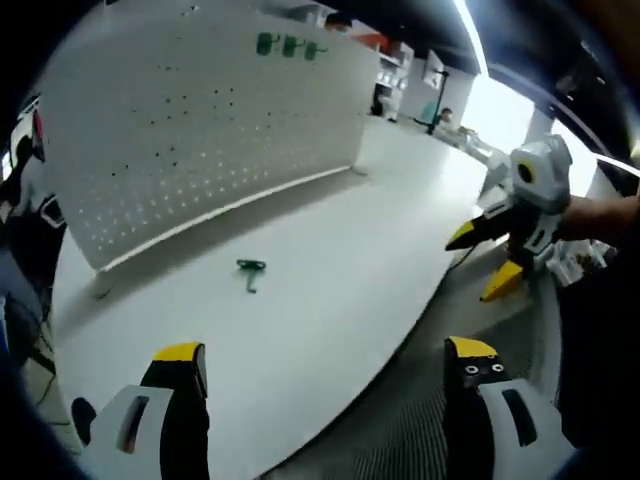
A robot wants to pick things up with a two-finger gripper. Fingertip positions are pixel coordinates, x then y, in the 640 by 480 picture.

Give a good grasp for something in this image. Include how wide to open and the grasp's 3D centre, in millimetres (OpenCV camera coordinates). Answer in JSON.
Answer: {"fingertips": [[247, 255], [251, 279]], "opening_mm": 46, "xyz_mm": [-106, 33, 296]}

